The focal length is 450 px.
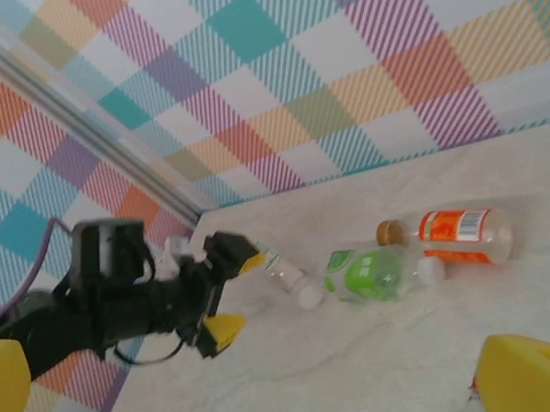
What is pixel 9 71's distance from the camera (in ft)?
2.654

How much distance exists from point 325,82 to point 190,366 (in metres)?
0.500

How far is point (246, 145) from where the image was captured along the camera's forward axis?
824 mm

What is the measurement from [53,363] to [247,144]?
52.1cm

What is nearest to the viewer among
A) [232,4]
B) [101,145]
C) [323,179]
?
[232,4]

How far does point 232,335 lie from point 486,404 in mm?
494

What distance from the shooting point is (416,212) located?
0.629m

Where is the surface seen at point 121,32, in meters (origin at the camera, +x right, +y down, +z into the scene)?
(-0.242, -0.274, 0.685)

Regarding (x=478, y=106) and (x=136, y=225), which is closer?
(x=136, y=225)

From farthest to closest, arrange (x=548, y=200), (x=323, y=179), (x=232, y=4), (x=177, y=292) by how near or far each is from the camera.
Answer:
(x=323, y=179)
(x=232, y=4)
(x=548, y=200)
(x=177, y=292)

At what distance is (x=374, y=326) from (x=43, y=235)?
62.5 centimetres

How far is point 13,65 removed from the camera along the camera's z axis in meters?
0.815

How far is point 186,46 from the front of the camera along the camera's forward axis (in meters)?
0.672

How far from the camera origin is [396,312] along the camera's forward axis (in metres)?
0.554

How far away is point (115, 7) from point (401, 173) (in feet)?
1.631

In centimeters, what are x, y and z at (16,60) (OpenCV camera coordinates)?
(-49.2, -27.8, 81.4)

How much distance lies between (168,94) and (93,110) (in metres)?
0.207

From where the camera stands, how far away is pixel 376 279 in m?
0.537

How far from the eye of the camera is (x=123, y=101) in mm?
827

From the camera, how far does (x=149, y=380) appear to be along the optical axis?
790mm

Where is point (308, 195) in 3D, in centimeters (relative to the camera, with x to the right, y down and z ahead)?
(5.9, -1.9, 81.6)

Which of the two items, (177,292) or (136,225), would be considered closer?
(136,225)

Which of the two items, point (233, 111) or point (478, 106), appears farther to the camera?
point (233, 111)
